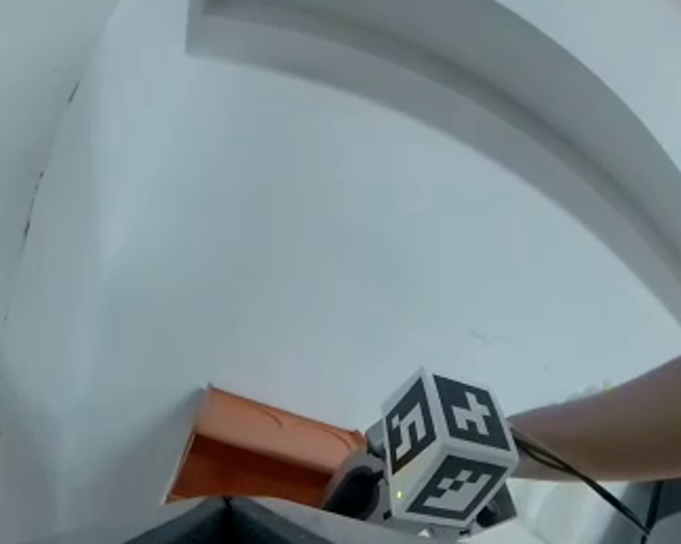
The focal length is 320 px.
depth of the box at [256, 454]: 30.9 cm
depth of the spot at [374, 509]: 23.6 cm
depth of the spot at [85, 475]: 33.8 cm
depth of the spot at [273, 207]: 47.4 cm
